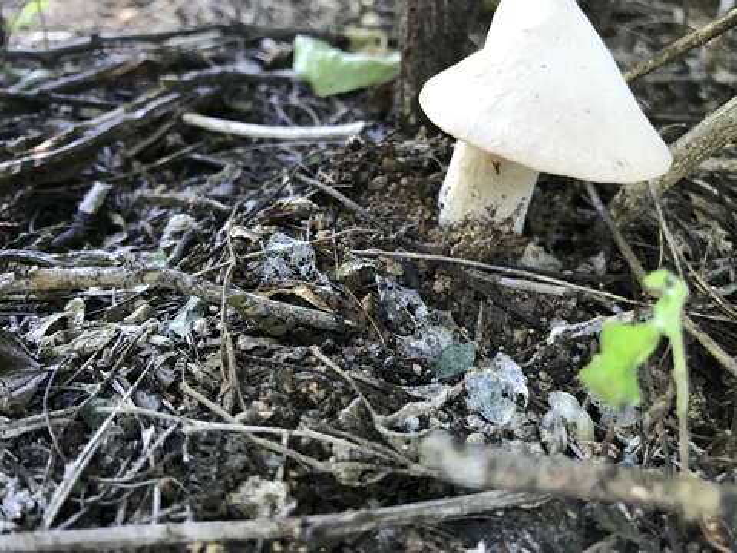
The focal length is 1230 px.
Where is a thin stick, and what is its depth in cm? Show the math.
Location: (499, 271)
Opposite edges: (352, 252), (634, 301)
Size in the image = sqrt((634 - 352)^2 + (301 - 252)^2) = 286 px
Real size: about 9.1 cm
Distance from the camera = focal length * real size / size in the image = 1230 * 9.1 / 286 = 39.1 cm
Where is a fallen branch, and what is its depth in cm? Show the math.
Location: (274, 129)
Opposite edges: (181, 119), (358, 134)
Size in the image = sqrt((358 - 181)^2 + (134 - 119)^2) = 178 px
Real size: about 6.9 cm
Distance from the camera = focal length * real size / size in the image = 1230 * 6.9 / 178 = 47.7 cm
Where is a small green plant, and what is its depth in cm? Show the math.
Location: (639, 349)
Opposite edges: (631, 404), (665, 271)
Size in the image = sqrt((665 - 631)^2 + (404 - 271)^2) = 137 px
Real size: about 3.4 cm
Distance from the camera = focal length * real size / size in the image = 1230 * 3.4 / 137 = 30.5 cm
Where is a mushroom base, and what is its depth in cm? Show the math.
Location: (485, 189)
Opposite edges: (442, 183), (532, 197)
Size in the image = sqrt((532 - 442)^2 + (197 - 183)^2) = 91 px
Real size: about 3.0 cm
Distance from the camera = focal length * real size / size in the image = 1230 * 3.0 / 91 = 40.5 cm
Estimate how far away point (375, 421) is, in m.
0.340
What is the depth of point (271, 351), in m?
0.362
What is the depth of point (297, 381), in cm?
35.1
